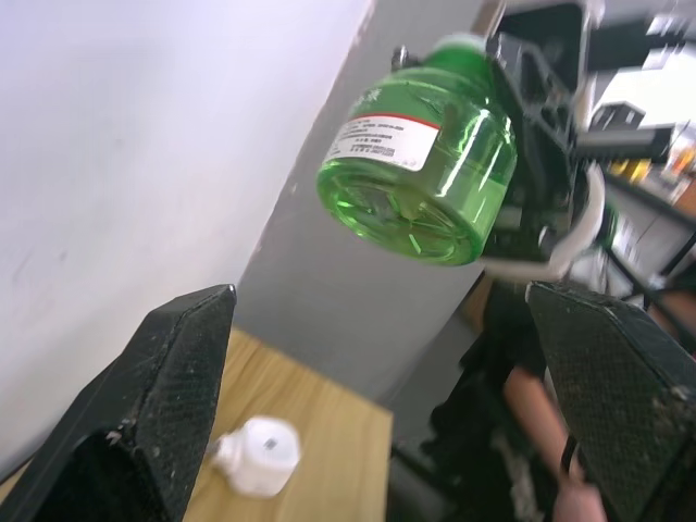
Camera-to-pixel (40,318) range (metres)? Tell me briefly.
Pixel (40,318) sits 0.253 meters from the camera.
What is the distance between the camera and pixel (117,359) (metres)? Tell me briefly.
Measured from the camera, pixel (117,359) is 0.068 meters away.
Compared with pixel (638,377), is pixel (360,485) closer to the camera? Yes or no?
No.
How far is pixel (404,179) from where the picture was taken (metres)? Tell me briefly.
In this image, the depth of pixel (404,179) is roughly 0.110 meters.
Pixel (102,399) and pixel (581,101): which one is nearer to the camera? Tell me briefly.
Between pixel (102,399) and pixel (581,101), the one closer to the camera is pixel (102,399).
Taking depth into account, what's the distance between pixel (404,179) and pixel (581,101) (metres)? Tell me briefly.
A straight line from pixel (404,179) to pixel (581,101) would be 0.106 meters long.
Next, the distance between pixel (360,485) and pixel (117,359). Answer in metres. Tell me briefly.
The 3D distance between pixel (360,485) and pixel (117,359) comes to 0.438 meters.
